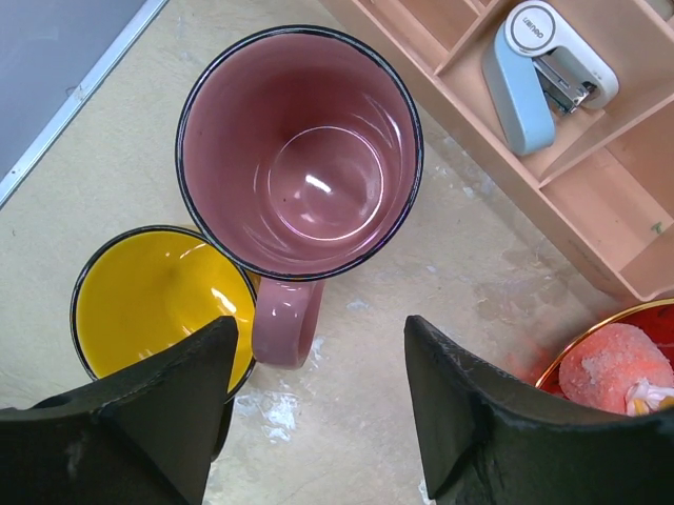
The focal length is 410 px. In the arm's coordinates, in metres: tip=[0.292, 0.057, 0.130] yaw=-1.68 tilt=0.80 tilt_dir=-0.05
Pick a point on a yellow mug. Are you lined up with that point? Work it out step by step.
Yellow mug: pixel (158, 283)
Spot straight below the gripper: (337, 288)
Gap right in the image ~ -0.104 m
Gap up in the image ~ 0.005 m
Image right, in the arm's axes = (cos(yaw), sin(yaw)) = (cos(-1.68), sin(-1.68)) = (-0.109, -0.994)
Image up, in the arm's axes = (-sin(yaw), cos(yaw)) = (0.994, -0.109)
Move = gap right * image right + gap up * image up = -0.104 * (-0.109, -0.994) + 0.005 * (0.994, -0.109) = (0.016, 0.103) m
New position = tip + move = (0.292, 0.057) + (0.016, 0.103) = (0.308, 0.160) m
Distance to move = sqrt(0.016**2 + 0.103**2) = 0.104 m
Lined up (within 0.02 m)? 0.104 >= 0.02, so no
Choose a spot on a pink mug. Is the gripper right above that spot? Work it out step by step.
Pink mug: pixel (300, 141)
Spot straight below the gripper: (337, 288)
Gap right in the image ~ -0.021 m
Gap up in the image ~ 0.089 m
Image right, in the arm's axes = (cos(yaw), sin(yaw)) = (cos(-1.68), sin(-1.68)) = (-0.109, -0.994)
Image up, in the arm's axes = (-sin(yaw), cos(yaw)) = (0.994, -0.109)
Move = gap right * image right + gap up * image up = -0.021 * (-0.109, -0.994) + 0.089 * (0.994, -0.109) = (0.091, 0.011) m
New position = tip + move = (0.292, 0.057) + (0.091, 0.011) = (0.383, 0.068) m
Distance to move = sqrt(0.091**2 + 0.011**2) = 0.092 m
Lined up (within 0.02 m)? 0.092 >= 0.02, so no
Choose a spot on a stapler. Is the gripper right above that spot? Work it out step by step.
Stapler: pixel (539, 67)
Spot straight below the gripper: (337, 288)
Gap right in the image ~ 0.103 m
Gap up in the image ~ 0.117 m
Image right, in the arm's axes = (cos(yaw), sin(yaw)) = (cos(-1.68), sin(-1.68)) = (-0.109, -0.994)
Image up, in the arm's axes = (-sin(yaw), cos(yaw)) = (0.994, -0.109)
Move = gap right * image right + gap up * image up = 0.103 * (-0.109, -0.994) + 0.117 * (0.994, -0.109) = (0.105, -0.115) m
New position = tip + move = (0.292, 0.057) + (0.105, -0.115) = (0.397, -0.058) m
Distance to move = sqrt(0.105**2 + (-0.115)**2) = 0.156 m
Lined up (within 0.02 m)? 0.156 >= 0.02, so no
